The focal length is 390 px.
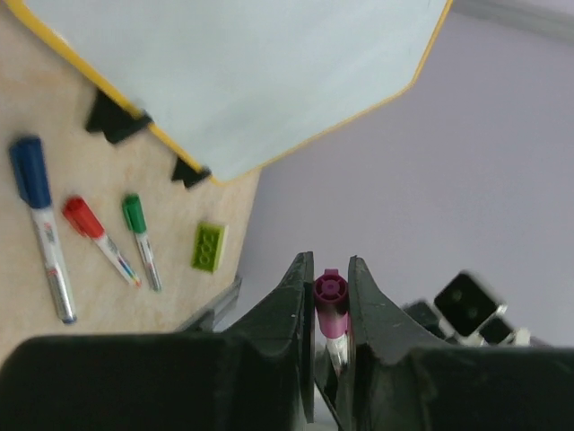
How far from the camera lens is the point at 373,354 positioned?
2.50 inches

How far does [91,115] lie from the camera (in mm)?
265

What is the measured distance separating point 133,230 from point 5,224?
0.130 metres

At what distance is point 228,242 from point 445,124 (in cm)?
53.1

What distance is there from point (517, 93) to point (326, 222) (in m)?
0.510

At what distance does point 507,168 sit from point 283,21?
74.2 centimetres

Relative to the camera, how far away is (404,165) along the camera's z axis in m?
0.845

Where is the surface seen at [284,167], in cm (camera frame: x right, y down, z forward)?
(-0.3, -10.8, 88.2)

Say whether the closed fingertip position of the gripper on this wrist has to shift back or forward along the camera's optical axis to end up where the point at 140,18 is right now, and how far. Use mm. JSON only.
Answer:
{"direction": "forward", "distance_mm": 56}

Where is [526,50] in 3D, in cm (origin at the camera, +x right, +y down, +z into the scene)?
(52.2, -36.1, 78.8)

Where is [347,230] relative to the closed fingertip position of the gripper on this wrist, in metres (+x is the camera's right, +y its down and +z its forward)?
(0.122, 0.014, 0.727)

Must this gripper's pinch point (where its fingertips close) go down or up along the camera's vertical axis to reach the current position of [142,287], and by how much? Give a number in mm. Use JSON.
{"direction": "down", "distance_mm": 54}

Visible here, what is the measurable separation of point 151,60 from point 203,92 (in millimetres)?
57

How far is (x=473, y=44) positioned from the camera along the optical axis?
80.3 cm

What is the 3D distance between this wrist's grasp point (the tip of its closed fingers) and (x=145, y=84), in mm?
178

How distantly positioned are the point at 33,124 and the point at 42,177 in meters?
0.029

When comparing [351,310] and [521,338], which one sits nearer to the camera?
[351,310]

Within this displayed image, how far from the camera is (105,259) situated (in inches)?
13.00

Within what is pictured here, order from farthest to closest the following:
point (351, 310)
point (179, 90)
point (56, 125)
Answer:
point (179, 90) > point (56, 125) > point (351, 310)

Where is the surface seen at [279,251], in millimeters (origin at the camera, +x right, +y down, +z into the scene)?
(-15, 84, 903)

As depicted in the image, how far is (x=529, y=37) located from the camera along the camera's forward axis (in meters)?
0.785

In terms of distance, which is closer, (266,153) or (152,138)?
(152,138)

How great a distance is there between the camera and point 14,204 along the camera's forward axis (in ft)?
0.742

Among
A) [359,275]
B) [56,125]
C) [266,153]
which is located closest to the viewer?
[359,275]

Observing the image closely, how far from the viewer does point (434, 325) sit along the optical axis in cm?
27.8

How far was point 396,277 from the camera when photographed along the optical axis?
86.7 cm

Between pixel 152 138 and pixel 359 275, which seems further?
pixel 152 138
